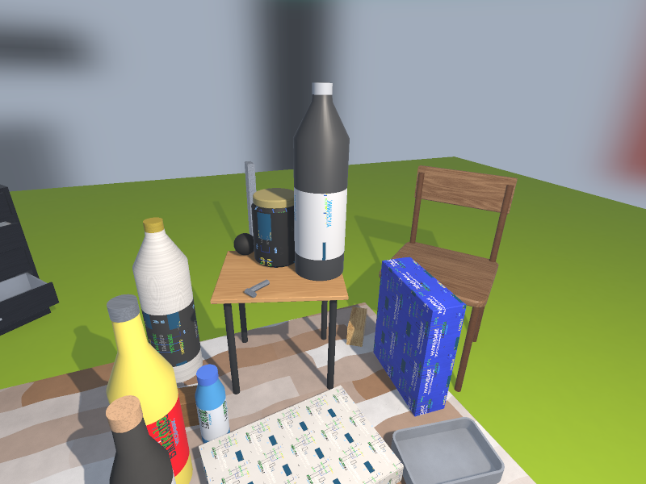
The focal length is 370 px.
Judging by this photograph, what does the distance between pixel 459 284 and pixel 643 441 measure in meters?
0.874

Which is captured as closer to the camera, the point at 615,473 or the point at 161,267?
the point at 161,267

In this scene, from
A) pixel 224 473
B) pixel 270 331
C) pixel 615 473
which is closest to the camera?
pixel 224 473

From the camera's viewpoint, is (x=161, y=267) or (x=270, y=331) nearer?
(x=161, y=267)

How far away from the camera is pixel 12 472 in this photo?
1.742 ft

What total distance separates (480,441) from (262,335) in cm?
46.8

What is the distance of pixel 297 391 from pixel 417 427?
0.220 metres

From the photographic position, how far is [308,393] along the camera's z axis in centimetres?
67.4

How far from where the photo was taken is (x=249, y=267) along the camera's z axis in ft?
2.188

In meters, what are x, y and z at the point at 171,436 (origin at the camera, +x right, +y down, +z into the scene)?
(-0.192, 0.248, 0.466)

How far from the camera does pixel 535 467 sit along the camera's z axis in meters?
1.272

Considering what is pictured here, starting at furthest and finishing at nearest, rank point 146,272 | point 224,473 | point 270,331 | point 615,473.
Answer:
1. point 615,473
2. point 270,331
3. point 146,272
4. point 224,473

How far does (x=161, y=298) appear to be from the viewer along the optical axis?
2.008 ft

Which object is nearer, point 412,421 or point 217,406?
point 217,406

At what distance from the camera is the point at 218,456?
525 mm

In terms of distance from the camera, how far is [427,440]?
0.588 m

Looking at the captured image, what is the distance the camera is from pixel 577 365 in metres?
1.730

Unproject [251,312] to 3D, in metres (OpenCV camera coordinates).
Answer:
(-0.403, 0.399, 2.067)

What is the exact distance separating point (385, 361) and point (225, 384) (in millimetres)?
310

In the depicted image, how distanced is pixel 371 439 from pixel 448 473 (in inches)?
4.74

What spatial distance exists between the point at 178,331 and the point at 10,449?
0.942ft

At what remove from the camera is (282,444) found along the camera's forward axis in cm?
54.5

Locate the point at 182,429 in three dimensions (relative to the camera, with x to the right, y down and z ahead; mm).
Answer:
(-188, 250, 488)
